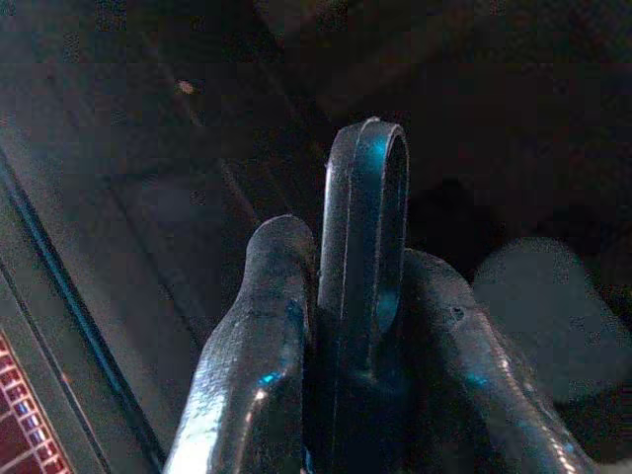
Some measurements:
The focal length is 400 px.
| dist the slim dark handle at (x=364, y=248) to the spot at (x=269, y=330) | 0.9 inches |
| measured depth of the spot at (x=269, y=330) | 2.4 inches |
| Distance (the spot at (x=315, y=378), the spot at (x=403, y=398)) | 0.6 inches |
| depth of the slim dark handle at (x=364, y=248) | 2.7 inches |
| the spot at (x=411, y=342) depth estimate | 2.8 inches |
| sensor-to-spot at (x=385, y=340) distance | 2.8 inches |
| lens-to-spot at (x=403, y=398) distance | 2.7 inches |
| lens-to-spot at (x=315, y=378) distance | 2.8 inches |
